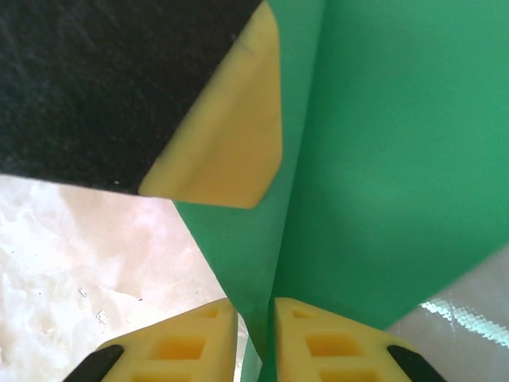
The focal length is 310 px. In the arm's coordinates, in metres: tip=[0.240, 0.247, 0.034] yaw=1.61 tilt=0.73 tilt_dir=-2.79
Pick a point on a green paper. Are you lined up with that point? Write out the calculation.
Green paper: pixel (398, 207)
Going straight down, the gripper lands at: (256, 312)
Error right in the picture ~ 0.045 m
Error up in the picture ~ 0.032 m
Picture right, in the arm's axes = (cos(yaw), sin(yaw)) = (cos(1.61), sin(1.61)) = (-0.039, 0.999)
Picture up, in the arm's axes = (-sin(yaw), cos(yaw)) = (-0.999, -0.039)
Move = error right * picture right + error up * picture up = 0.045 * (-0.039, 0.999) + 0.032 * (-0.999, -0.039) = (-0.034, 0.044) m
Goal = tip + move = (0.240, 0.247) + (-0.034, 0.044) = (0.206, 0.291) m
Distance to move = sqrt((-0.034)**2 + 0.044**2) = 0.056 m
Lined up (within 0.02 m)? 0.056 >= 0.02, so no
